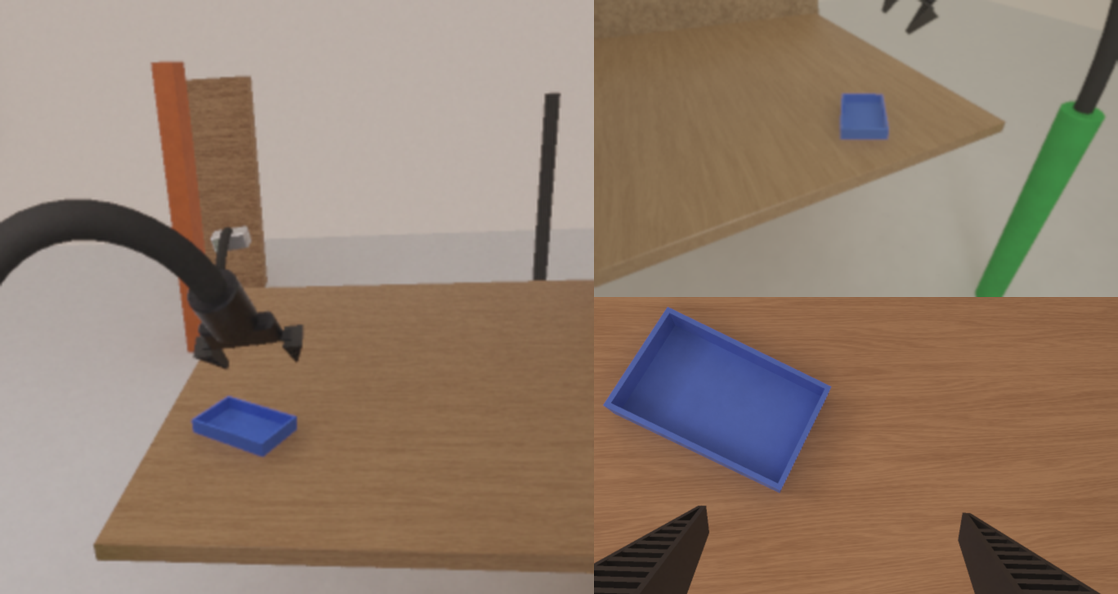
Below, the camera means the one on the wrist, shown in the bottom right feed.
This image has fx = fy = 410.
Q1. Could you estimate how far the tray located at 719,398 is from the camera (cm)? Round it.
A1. 35 cm

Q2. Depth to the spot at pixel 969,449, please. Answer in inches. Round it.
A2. 15 in

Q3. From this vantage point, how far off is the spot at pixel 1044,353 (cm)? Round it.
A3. 42 cm

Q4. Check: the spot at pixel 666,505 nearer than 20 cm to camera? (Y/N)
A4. N

